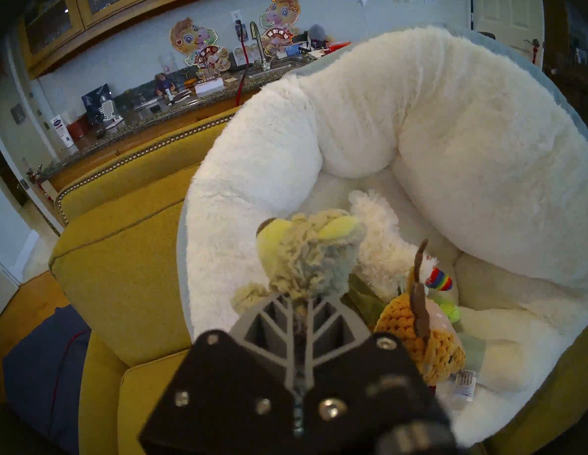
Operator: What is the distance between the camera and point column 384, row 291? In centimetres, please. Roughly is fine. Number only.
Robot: 29
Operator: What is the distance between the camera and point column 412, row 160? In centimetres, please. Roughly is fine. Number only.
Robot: 26
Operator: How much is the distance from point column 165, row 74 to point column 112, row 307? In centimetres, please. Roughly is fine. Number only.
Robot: 153
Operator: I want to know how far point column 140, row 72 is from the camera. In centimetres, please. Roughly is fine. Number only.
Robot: 130
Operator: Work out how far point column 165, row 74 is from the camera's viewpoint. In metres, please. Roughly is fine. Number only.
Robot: 1.37
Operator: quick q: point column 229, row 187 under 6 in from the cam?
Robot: No
